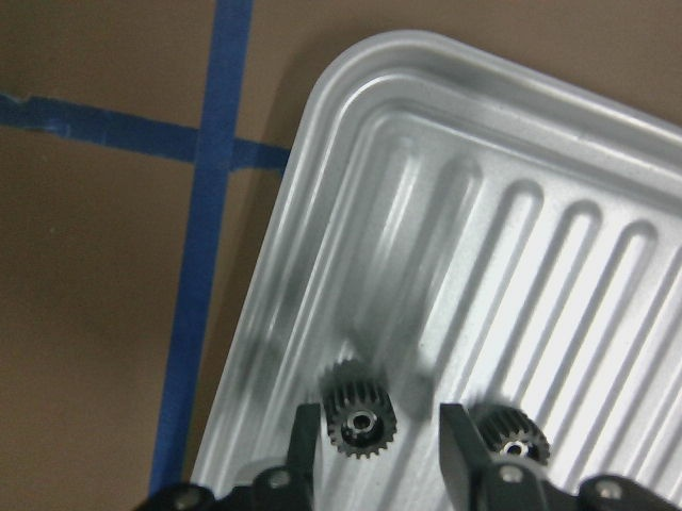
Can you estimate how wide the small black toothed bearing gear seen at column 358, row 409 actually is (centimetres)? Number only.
2.1
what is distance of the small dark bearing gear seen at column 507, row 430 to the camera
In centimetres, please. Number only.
15.7
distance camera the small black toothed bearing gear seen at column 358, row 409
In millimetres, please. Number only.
150
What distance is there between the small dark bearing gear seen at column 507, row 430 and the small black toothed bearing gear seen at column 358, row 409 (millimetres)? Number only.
49
